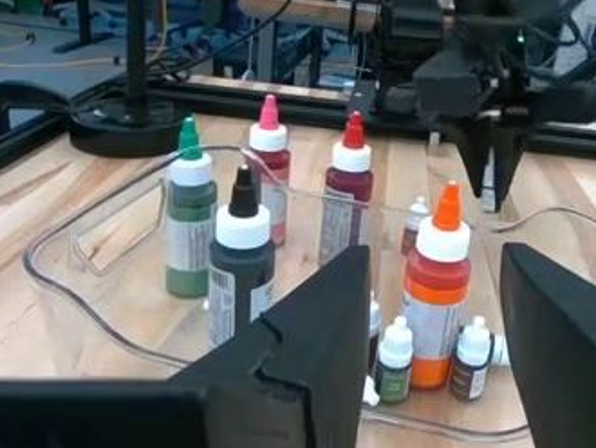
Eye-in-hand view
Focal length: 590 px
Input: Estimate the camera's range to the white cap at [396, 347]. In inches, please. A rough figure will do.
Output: 12 in or so.
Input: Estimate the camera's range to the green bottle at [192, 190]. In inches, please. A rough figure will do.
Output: 14 in or so.
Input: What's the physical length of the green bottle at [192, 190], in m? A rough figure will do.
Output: Approximately 0.12 m.
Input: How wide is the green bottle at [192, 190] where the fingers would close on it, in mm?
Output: About 30 mm.
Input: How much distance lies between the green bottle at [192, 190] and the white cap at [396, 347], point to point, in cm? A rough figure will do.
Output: Estimated: 16 cm.
